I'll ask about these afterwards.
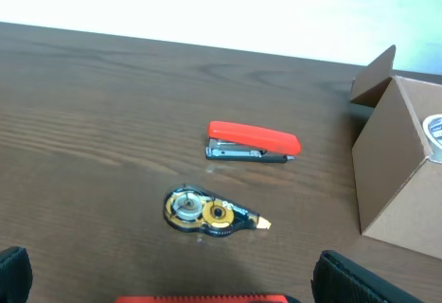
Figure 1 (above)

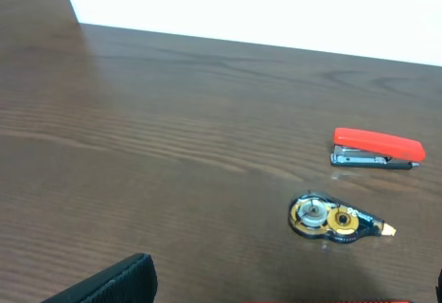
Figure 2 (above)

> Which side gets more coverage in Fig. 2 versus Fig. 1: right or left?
left
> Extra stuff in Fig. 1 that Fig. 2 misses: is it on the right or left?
right
